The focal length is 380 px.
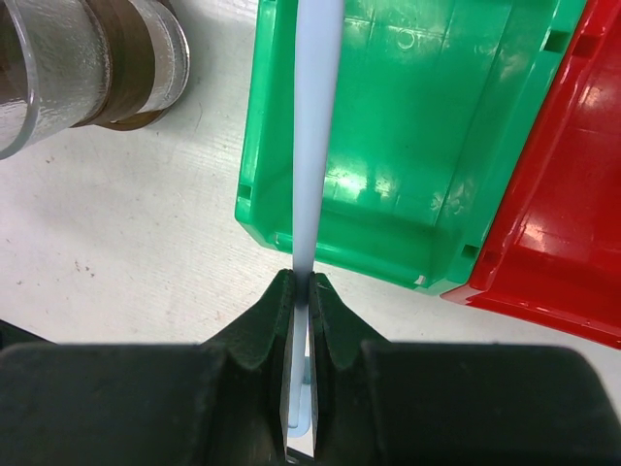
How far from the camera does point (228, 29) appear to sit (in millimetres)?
240

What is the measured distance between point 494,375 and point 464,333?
0.28 metres

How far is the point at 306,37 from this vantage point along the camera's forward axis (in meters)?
0.12

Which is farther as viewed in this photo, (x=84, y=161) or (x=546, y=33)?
(x=84, y=161)

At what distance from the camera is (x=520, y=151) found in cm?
15.3

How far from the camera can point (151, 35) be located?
192mm

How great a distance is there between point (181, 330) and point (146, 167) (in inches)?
6.10

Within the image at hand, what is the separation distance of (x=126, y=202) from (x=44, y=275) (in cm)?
14.6

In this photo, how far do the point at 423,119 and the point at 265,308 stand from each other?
0.17 meters

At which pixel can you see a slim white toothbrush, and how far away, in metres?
(310, 146), 0.130 metres

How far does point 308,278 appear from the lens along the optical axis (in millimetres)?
142

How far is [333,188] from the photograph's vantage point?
261 mm

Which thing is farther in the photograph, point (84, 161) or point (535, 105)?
point (84, 161)

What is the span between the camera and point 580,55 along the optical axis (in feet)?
0.45

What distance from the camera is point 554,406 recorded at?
1.18 inches

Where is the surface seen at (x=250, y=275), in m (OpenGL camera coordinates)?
(-0.047, -0.035, -0.311)

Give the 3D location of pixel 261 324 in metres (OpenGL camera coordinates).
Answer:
(-0.011, -0.022, -0.090)

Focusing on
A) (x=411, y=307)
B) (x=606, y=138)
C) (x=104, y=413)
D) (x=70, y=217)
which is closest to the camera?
(x=104, y=413)
